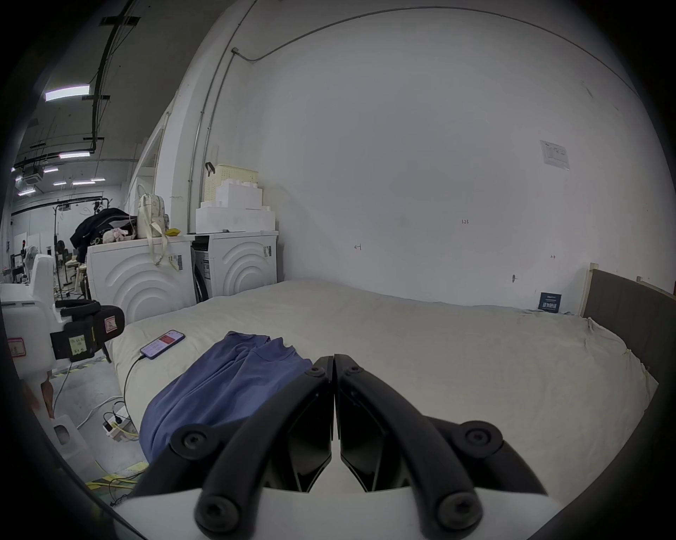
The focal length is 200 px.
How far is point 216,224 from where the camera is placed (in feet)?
3.266

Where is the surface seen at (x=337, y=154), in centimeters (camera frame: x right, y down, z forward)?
(-0.8, -80.1, 123.5)

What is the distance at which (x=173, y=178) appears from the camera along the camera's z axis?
1245 mm

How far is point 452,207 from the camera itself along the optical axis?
97.1 centimetres

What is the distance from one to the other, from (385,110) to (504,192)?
90.3 centimetres

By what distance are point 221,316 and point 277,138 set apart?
5.028 ft

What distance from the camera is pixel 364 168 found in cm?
116.9

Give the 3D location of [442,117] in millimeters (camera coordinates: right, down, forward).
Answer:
(633, -934, 878)

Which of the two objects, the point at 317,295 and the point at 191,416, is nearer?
the point at 191,416

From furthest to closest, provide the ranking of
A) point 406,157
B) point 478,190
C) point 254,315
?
point 406,157
point 478,190
point 254,315

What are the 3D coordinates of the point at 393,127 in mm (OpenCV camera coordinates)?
(350, -907, 1032)

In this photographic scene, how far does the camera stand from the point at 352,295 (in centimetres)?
109.9

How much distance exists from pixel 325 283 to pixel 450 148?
115.5cm

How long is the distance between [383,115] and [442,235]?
34.32 inches

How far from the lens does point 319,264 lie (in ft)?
4.665

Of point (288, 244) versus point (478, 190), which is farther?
point (288, 244)

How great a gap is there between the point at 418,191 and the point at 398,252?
1.264 ft

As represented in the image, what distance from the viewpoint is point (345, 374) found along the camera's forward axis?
0.082 meters

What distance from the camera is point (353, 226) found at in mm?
1265

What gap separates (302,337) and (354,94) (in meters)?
1.593

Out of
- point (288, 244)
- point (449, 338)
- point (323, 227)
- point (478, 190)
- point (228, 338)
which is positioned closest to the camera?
point (228, 338)

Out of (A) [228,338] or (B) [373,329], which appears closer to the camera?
(A) [228,338]

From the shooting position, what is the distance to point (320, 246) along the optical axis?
139.8cm
